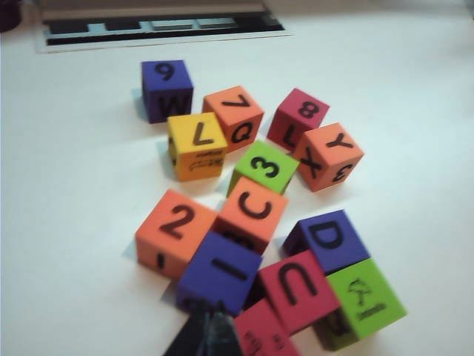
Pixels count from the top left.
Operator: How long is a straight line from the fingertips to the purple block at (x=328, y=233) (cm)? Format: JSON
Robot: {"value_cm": 22.3}
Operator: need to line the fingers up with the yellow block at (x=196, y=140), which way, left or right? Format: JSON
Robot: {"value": "left"}
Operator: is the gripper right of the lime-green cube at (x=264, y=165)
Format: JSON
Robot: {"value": false}
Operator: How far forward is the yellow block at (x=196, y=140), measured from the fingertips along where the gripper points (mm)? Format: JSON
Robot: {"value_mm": 247}
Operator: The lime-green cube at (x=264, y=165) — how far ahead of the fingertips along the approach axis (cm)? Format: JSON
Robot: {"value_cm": 23.5}
